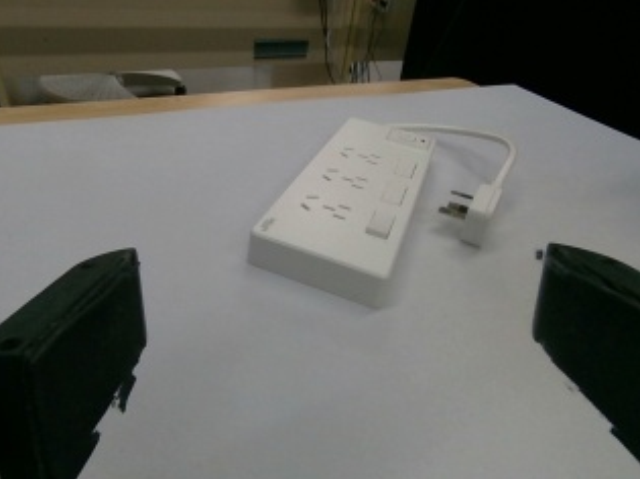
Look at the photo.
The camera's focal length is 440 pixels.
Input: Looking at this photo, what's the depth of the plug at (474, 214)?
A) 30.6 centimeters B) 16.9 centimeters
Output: A
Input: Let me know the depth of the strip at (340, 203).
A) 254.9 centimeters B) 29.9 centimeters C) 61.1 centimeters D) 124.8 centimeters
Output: B
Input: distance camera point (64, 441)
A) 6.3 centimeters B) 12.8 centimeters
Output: A
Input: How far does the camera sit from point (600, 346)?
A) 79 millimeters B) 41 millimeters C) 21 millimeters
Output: A
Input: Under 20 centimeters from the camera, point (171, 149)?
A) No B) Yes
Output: A
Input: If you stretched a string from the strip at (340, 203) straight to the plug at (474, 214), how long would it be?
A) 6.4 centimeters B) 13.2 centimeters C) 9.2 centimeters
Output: C
